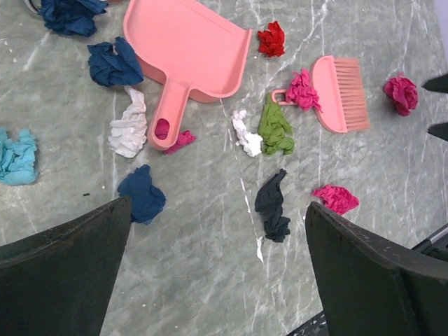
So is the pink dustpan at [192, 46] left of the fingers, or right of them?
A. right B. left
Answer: B
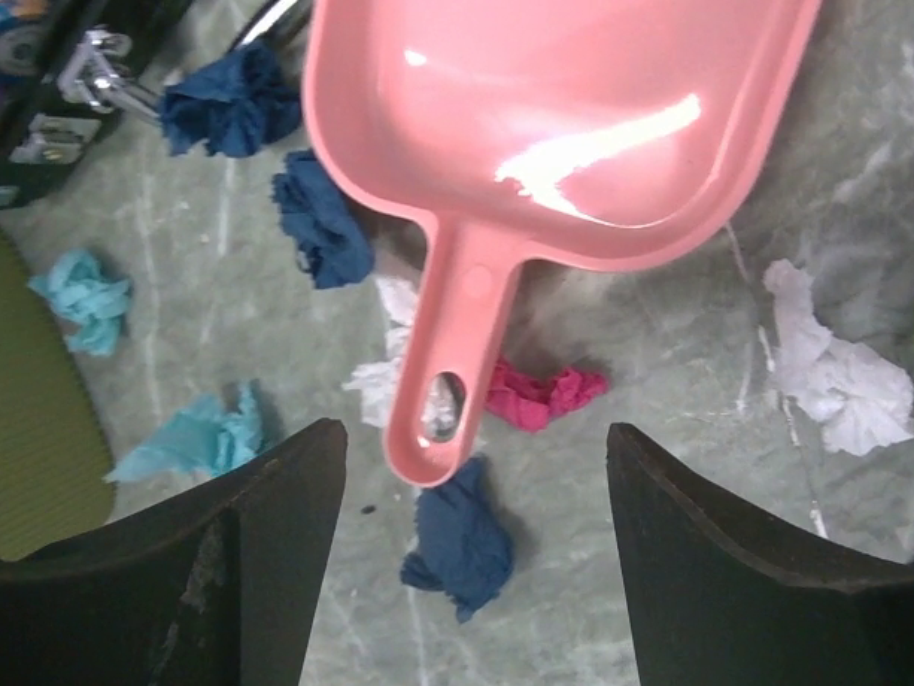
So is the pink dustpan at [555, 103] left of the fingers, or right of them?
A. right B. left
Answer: A
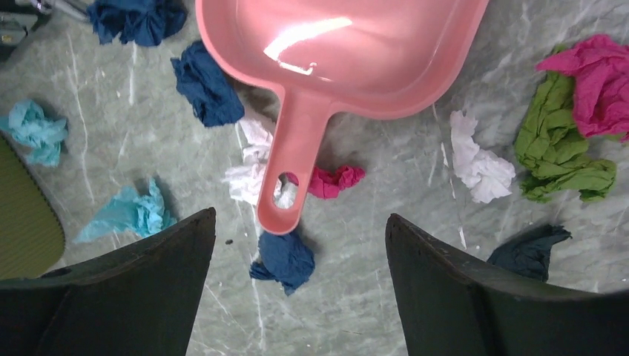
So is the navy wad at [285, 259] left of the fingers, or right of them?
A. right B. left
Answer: B
